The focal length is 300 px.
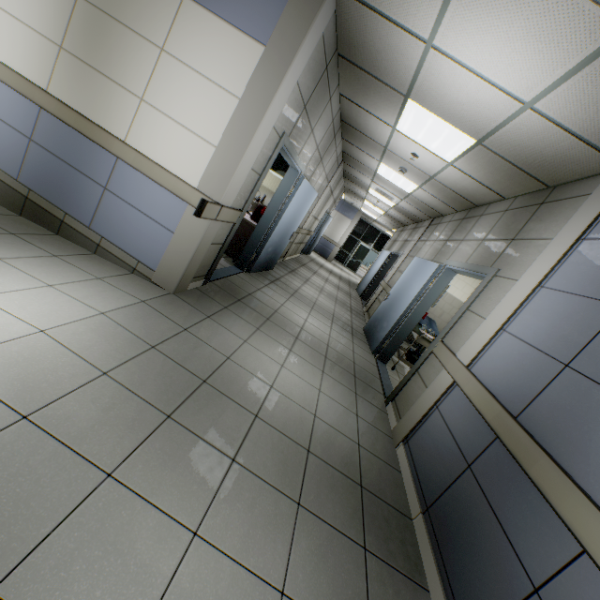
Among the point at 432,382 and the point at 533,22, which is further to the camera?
the point at 432,382

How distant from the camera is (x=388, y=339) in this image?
555 cm

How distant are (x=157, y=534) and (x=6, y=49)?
189 inches

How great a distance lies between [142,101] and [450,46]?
2905 millimetres

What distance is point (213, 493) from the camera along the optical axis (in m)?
1.66

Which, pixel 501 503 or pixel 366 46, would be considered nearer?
pixel 501 503

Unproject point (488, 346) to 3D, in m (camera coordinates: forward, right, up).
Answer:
(2.83, 1.78, -0.44)

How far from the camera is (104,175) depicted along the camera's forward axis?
129 inches

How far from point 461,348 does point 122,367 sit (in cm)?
313

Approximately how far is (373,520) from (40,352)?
2467 mm

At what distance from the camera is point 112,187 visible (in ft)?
10.8

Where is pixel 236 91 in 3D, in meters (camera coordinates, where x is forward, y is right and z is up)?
(2.91, -0.61, 2.02)

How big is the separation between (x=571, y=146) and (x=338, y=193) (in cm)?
1002

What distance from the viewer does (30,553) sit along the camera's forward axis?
1.09 meters

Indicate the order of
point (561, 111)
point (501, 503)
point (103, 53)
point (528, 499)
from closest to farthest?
1. point (528, 499)
2. point (501, 503)
3. point (561, 111)
4. point (103, 53)

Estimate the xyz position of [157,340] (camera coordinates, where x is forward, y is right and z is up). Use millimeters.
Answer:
(2533, -1199, -344)

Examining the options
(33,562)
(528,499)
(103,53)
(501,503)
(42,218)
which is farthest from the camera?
(42,218)

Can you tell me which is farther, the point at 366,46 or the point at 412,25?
the point at 366,46

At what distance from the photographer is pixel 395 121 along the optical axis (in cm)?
434

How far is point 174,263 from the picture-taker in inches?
130

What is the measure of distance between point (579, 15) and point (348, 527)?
3396 millimetres

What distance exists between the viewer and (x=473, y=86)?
2746 millimetres

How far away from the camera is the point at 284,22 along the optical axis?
271 cm
